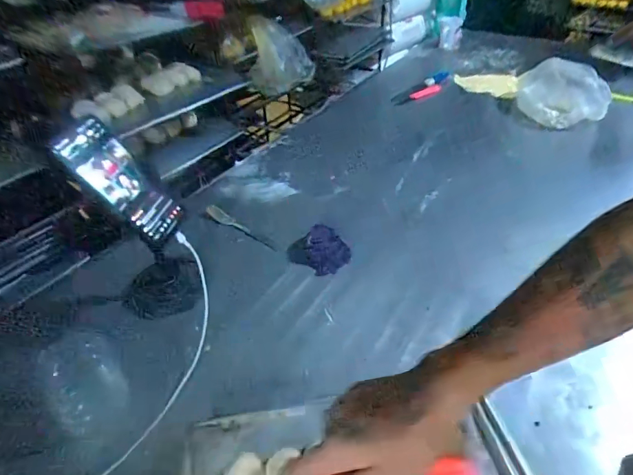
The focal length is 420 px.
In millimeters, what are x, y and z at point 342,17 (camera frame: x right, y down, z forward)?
(69, -573, 1082)

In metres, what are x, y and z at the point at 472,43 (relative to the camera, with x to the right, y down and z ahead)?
(0.585, -0.730, 1.559)

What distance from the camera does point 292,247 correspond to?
2.289ft

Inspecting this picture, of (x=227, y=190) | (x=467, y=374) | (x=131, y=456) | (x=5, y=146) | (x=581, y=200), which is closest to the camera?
(x=467, y=374)

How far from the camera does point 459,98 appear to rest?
1163 mm

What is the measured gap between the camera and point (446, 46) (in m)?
1.44

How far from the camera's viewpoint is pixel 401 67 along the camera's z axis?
4.399ft

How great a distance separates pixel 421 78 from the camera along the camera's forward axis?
1403mm

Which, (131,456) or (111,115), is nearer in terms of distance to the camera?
(131,456)

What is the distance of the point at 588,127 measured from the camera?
1.01 m

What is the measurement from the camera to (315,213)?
0.83m

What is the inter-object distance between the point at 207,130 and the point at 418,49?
102.9cm

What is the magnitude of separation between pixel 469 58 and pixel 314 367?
1.34 metres

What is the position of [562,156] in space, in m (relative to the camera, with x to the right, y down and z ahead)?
(0.586, -0.193, 0.990)

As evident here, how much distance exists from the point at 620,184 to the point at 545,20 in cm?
164.7

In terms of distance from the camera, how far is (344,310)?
25.28 inches

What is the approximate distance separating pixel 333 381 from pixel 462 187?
51.0cm

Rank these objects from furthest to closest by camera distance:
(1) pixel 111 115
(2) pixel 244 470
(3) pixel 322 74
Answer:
(3) pixel 322 74 → (1) pixel 111 115 → (2) pixel 244 470

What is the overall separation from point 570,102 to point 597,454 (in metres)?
0.83

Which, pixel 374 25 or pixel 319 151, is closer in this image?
pixel 319 151

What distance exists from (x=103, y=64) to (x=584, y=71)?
101.5 cm

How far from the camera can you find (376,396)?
0.35 meters

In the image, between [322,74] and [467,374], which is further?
[322,74]
